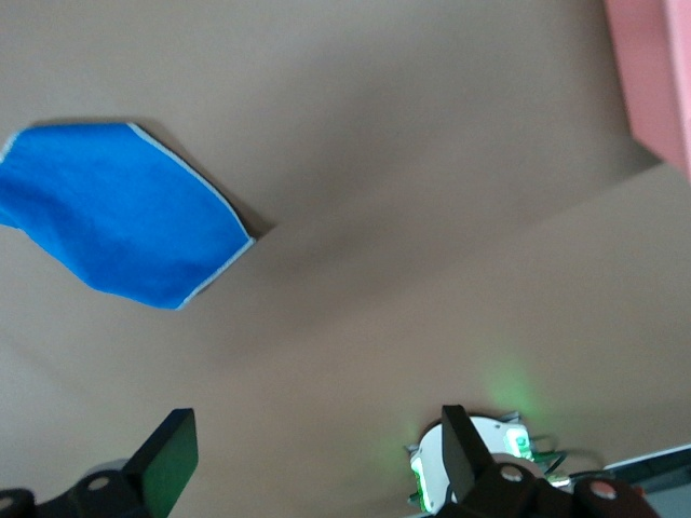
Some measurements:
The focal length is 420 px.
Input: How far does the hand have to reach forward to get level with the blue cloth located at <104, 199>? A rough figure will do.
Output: 0.30 m
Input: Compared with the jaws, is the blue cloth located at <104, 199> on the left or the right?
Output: left
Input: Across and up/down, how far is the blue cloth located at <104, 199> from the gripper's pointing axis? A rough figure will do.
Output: left 0.25 m; up 0.09 m
